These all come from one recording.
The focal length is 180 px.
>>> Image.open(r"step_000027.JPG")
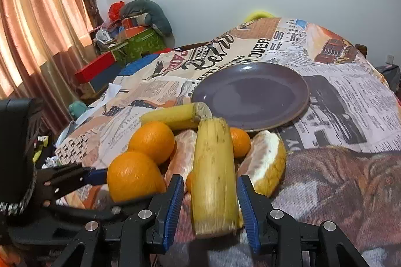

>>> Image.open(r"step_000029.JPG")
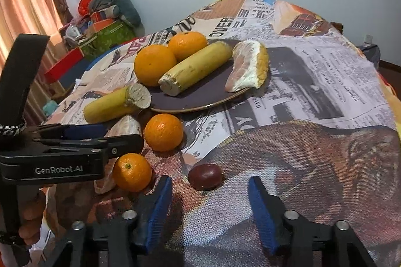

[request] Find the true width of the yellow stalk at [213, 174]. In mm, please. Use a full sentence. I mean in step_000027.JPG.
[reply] For the yellow stalk at [213, 174], the width is 35 mm.
